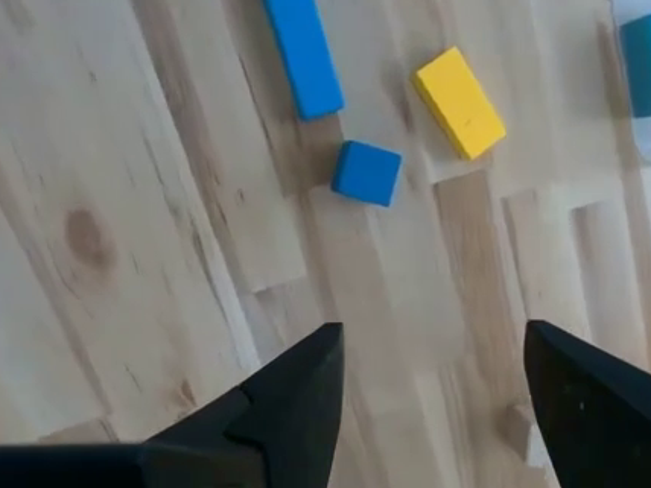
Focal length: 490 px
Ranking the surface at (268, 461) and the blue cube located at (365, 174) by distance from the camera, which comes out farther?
blue cube located at (365, 174)

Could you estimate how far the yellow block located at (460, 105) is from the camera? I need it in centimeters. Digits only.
28.4

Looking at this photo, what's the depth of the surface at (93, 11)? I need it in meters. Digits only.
0.273

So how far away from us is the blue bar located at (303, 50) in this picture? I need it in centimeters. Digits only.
27.2

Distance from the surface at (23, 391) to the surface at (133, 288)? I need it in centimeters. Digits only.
8.2

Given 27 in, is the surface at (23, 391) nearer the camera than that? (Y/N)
Y

